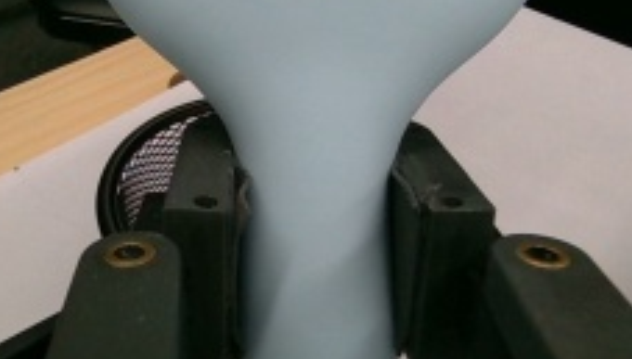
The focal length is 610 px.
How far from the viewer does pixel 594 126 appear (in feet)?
1.284

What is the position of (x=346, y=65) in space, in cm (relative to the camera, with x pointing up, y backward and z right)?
(1.6, -8.7, 0.4)

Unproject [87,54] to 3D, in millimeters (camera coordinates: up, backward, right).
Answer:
(332, -1544, -605)

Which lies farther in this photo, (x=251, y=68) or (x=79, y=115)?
(x=79, y=115)

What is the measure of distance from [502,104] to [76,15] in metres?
0.707

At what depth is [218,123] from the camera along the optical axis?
109 mm

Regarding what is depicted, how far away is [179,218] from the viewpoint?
78 mm

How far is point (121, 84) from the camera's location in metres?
0.407

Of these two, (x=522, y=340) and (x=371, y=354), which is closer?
(x=522, y=340)

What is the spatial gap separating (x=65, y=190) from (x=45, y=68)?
1341 millimetres

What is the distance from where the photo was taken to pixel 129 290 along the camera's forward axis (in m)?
0.067

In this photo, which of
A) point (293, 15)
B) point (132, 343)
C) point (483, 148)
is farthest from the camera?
point (483, 148)

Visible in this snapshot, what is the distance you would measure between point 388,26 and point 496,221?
0.819 ft

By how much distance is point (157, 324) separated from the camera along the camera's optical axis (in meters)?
0.062

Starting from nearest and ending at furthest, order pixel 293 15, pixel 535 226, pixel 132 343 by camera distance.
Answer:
pixel 132 343 < pixel 293 15 < pixel 535 226

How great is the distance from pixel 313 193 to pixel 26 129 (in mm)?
327

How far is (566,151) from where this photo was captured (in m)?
0.369

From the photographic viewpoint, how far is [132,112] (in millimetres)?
351

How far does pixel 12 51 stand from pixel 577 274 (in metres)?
1.702

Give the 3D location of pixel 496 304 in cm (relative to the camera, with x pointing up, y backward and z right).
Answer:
(-1.5, -7.6, 2.2)

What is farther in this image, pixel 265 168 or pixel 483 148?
pixel 483 148

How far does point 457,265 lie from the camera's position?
8.5 cm

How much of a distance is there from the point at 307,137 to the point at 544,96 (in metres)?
0.358
